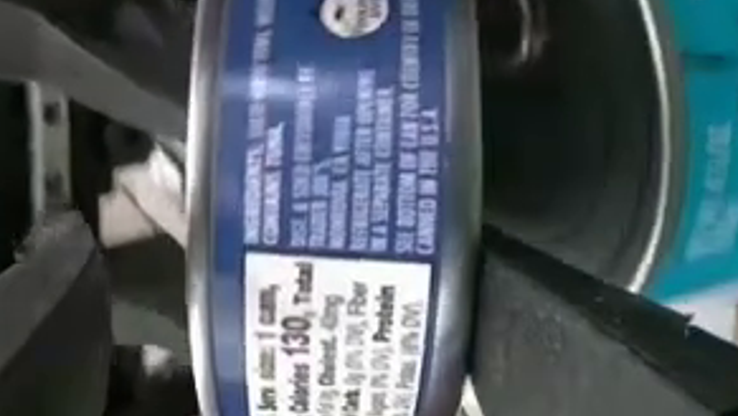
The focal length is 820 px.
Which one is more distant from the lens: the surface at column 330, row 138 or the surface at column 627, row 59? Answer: the surface at column 627, row 59
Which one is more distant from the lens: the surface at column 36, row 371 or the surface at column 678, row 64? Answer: the surface at column 678, row 64
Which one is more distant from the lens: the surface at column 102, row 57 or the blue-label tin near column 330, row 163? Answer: the surface at column 102, row 57
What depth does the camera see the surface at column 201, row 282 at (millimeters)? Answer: 99 mm
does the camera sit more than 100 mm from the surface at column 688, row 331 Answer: nope
